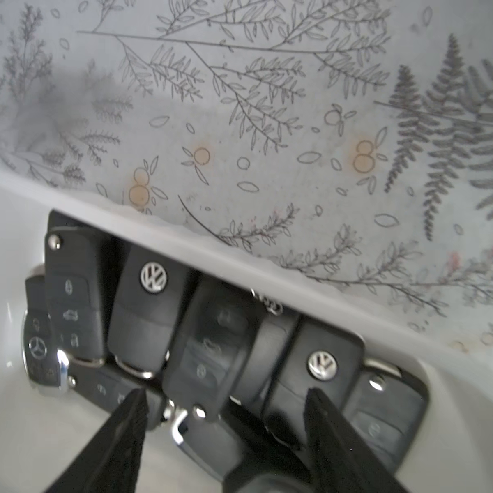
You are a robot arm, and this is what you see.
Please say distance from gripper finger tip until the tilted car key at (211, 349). Around 2.8 cm, I'd say.
